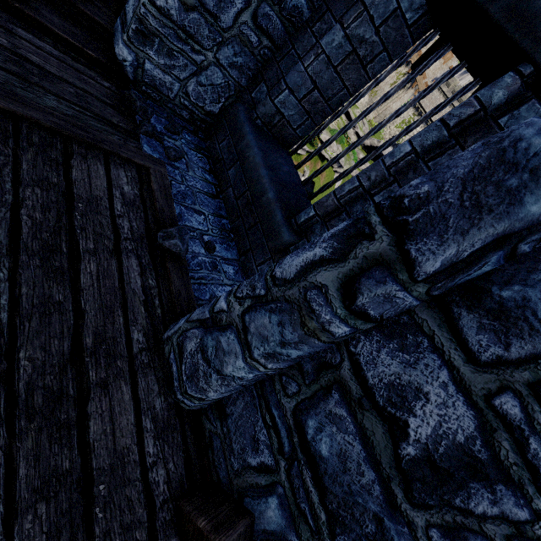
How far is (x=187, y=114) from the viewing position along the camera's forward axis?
352 centimetres

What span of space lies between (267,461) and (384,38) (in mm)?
3655

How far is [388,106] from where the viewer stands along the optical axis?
114 feet

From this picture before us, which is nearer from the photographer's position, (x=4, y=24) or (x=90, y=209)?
(x=90, y=209)

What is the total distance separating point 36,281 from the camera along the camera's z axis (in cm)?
153

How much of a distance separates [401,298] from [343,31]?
2.88m

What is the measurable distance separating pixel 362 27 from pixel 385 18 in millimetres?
204

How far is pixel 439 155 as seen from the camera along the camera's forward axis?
2035 millimetres

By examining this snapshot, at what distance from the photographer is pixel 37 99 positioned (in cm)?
213

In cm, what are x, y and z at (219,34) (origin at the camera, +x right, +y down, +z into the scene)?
(-53, -246, 282)

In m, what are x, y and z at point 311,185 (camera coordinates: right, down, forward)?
(4.97, -10.30, 32.78)

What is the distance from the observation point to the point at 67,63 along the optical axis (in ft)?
8.37

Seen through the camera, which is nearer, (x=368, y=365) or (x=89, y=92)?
(x=368, y=365)

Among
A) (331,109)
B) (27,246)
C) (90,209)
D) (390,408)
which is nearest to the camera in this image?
(390,408)

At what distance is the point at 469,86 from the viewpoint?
2277 millimetres

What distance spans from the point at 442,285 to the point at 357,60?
9.22 ft

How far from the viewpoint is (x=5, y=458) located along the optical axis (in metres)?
1.17

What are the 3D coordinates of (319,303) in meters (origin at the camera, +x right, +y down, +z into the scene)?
(0.21, 0.14, 1.14)

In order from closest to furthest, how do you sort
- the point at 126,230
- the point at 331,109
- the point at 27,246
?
the point at 27,246 < the point at 126,230 < the point at 331,109

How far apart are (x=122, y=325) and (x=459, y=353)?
73.0 inches

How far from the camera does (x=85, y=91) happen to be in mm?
2578

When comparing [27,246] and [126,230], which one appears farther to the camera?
[126,230]

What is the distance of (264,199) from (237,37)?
179 cm
